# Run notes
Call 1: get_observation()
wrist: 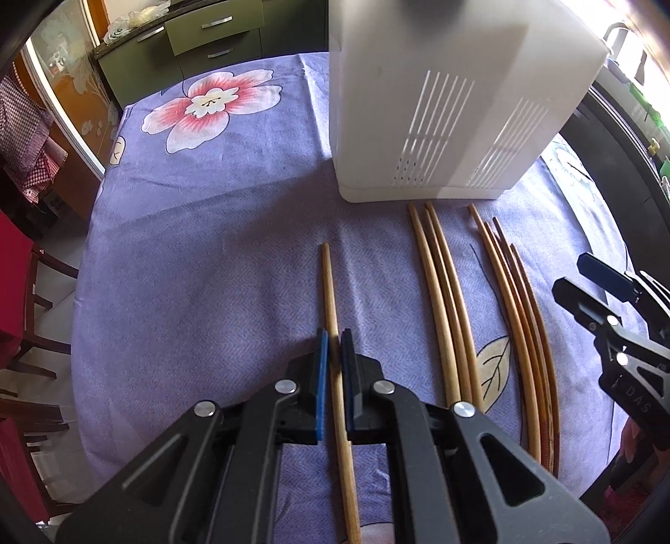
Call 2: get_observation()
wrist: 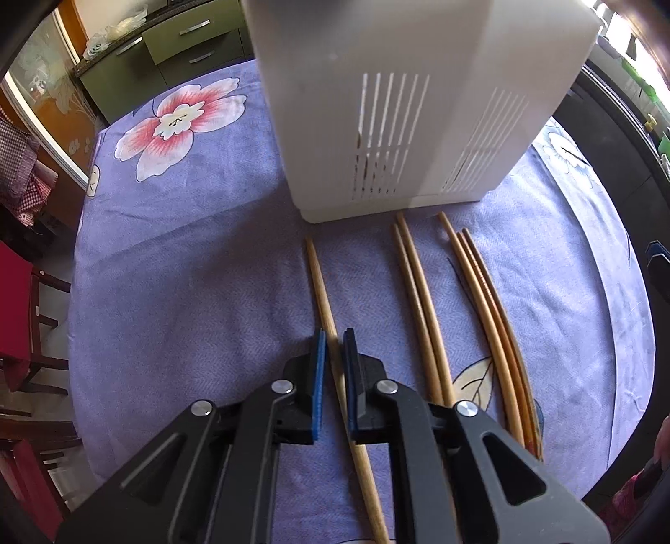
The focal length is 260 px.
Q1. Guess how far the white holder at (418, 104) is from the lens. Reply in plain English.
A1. 0.074 m from the camera.

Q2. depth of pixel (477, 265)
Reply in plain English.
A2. Roughly 0.138 m from the viewpoint.

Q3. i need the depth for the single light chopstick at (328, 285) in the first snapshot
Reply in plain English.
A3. I'd say 0.137 m.

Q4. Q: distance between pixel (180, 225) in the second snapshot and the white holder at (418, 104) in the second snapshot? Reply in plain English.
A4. Close to 0.159 m.

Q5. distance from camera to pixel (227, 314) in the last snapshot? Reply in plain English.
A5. Pixel (227, 314) in the last snapshot sits about 0.133 m away.

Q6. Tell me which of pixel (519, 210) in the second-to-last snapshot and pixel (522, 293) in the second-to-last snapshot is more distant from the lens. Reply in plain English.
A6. pixel (519, 210) in the second-to-last snapshot

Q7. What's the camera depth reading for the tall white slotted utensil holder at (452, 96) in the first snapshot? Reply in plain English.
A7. 0.081 m.

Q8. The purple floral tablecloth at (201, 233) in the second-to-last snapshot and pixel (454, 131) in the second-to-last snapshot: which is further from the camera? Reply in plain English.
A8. The purple floral tablecloth at (201, 233) in the second-to-last snapshot is further away.

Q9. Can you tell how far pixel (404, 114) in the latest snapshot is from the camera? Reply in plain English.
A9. Looks like 0.078 m.

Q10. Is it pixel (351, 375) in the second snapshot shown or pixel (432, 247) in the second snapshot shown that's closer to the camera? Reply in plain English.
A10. Pixel (351, 375) in the second snapshot shown, by the look of it.

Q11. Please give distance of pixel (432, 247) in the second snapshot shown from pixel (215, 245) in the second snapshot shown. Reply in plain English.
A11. I get 0.131 m.

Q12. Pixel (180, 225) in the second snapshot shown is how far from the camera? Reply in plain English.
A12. It's about 0.153 m away.

